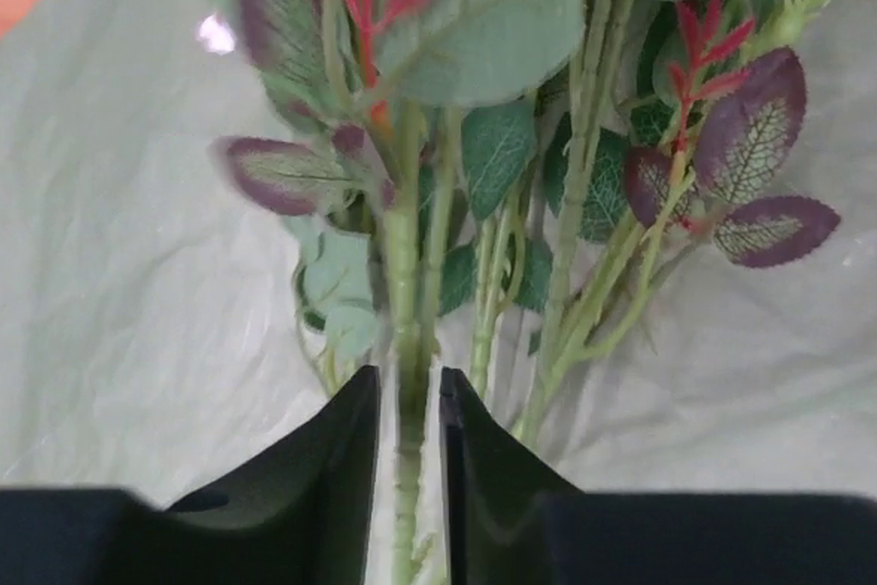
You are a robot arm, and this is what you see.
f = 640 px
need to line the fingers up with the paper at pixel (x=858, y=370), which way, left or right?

right

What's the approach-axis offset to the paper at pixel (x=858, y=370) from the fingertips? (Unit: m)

0.023 m

